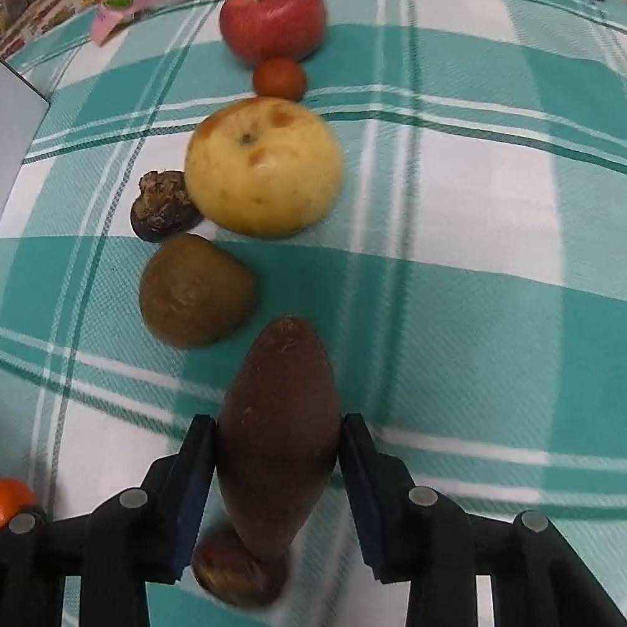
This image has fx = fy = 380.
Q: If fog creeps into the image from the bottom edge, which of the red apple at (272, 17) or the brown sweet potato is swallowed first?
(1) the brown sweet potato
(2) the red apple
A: (1)
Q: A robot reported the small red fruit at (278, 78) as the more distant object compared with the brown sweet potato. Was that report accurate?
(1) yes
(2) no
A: (1)
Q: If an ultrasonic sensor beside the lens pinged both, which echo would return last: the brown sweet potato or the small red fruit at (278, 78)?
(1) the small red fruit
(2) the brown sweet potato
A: (1)
